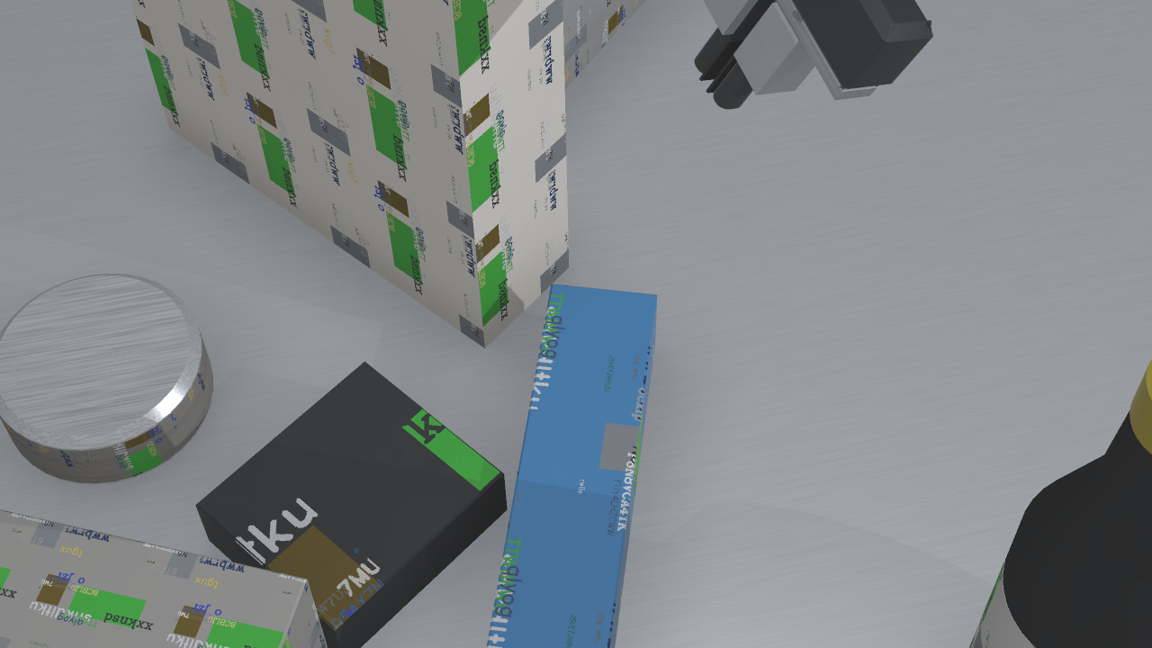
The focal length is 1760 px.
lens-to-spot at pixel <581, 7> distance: 80 cm
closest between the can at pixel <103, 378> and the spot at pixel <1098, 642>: the spot at pixel <1098, 642>
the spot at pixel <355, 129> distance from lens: 69 cm
